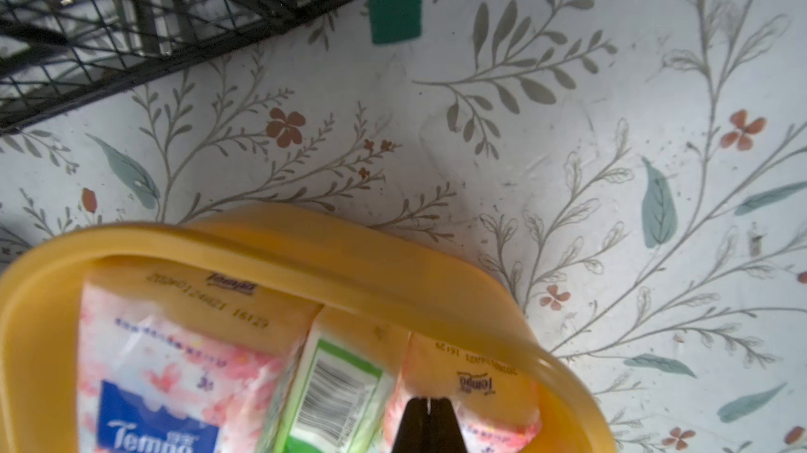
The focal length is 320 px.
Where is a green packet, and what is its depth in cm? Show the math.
Location: (343, 386)
Edges: (285, 406), (374, 435)
Apparent size = √((374 - 285)² + (435 - 406)²) = 94 px
Actual size ≈ 2.7 cm
Depth = focal length × actual size / apparent size = 320 × 2.7 / 94 = 9.2 cm
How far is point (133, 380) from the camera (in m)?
0.08
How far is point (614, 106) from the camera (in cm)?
11.8
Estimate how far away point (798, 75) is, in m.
0.11
